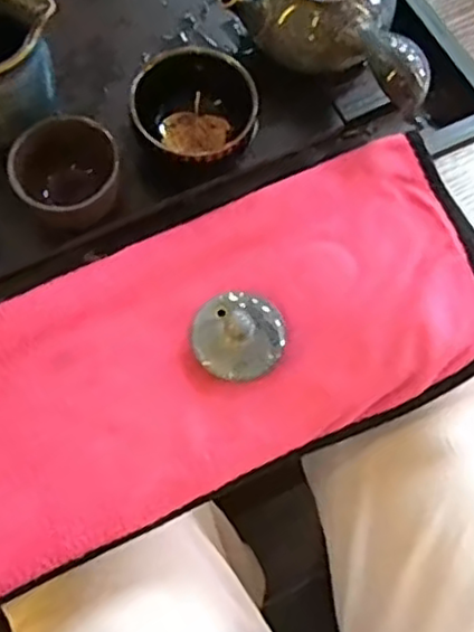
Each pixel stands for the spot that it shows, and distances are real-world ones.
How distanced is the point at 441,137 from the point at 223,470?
26.3 centimetres

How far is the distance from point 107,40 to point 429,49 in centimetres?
21.5

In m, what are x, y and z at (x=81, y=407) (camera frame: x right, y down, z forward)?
(-0.082, 0.048, 0.386)

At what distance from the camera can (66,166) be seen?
0.436 metres

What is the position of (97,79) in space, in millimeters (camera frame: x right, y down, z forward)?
(-92, -156, 485)

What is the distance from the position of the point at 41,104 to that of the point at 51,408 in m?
0.185

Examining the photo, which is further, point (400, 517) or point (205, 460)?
point (400, 517)

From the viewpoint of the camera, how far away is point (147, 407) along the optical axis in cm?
38.5

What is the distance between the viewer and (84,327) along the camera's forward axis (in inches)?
15.72

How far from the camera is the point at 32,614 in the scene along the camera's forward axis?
44.6 centimetres

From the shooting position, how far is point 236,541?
57.3 centimetres

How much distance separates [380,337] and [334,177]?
10.0 cm

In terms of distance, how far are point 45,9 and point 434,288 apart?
264 mm

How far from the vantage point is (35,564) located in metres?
0.364

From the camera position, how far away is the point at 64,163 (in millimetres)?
435

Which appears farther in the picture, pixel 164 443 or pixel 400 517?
pixel 400 517

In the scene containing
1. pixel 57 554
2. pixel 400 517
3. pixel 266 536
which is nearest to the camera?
pixel 57 554

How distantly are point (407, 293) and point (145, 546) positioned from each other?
0.214 metres

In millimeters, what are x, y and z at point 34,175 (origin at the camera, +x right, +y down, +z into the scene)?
(-118, -82, 427)

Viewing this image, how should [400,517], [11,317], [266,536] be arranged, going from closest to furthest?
[11,317]
[400,517]
[266,536]

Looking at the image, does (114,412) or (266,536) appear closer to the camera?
(114,412)

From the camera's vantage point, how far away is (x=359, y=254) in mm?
421

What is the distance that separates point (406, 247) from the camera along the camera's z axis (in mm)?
427
